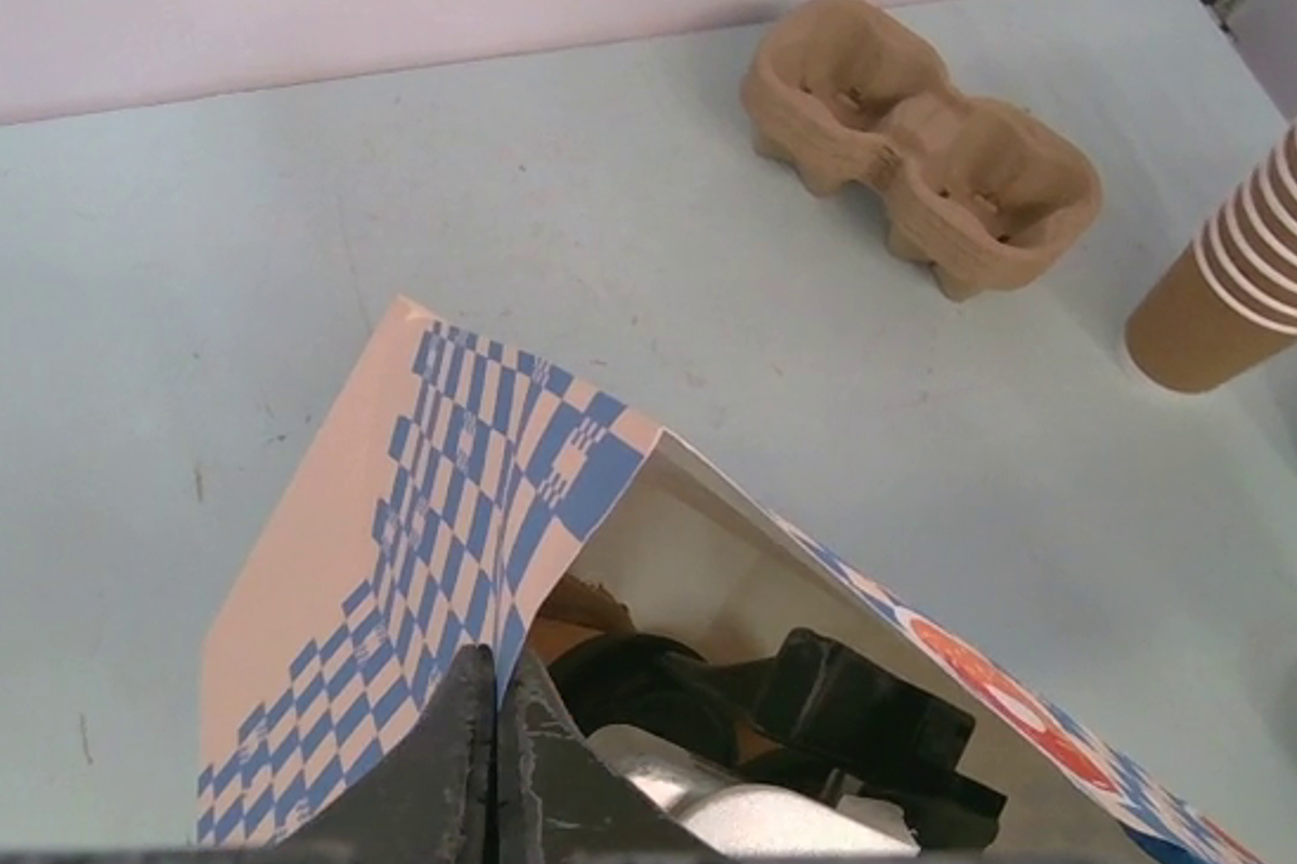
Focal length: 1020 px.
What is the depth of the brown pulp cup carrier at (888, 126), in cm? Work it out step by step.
True size ≈ 21.4 cm
Opposite edges: (767, 33), (1057, 257)
Size in pixels = √((1057 − 767)² + (257 − 33)²) = 366 px
Depth = focal length × true size ÷ size in pixels = 1020 × 21.4 ÷ 366 = 59.6 cm
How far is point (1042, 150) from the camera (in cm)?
59.2
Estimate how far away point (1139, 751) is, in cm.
52.4
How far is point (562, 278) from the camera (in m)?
0.606
